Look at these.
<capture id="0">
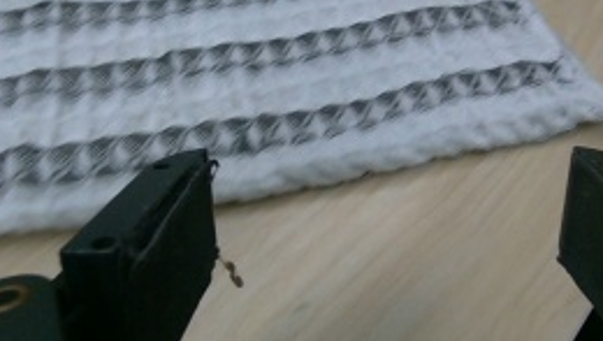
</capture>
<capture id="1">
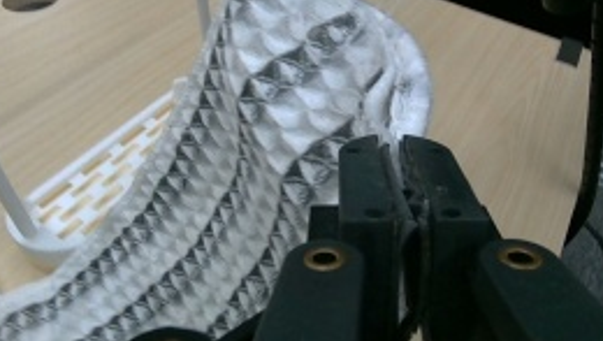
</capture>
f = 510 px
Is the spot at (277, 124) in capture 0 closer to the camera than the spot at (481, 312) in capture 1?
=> No.
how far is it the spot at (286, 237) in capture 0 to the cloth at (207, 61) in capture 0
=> 74 millimeters.
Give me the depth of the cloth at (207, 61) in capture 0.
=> 181 millimeters.
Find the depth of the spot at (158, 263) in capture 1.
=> 211 millimeters.
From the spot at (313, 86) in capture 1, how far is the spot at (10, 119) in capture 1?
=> 313 millimeters.
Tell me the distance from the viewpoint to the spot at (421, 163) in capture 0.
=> 155 millimeters.
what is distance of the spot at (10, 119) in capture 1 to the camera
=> 386 millimeters.
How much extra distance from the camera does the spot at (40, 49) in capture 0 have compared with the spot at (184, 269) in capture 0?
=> 101 millimeters.
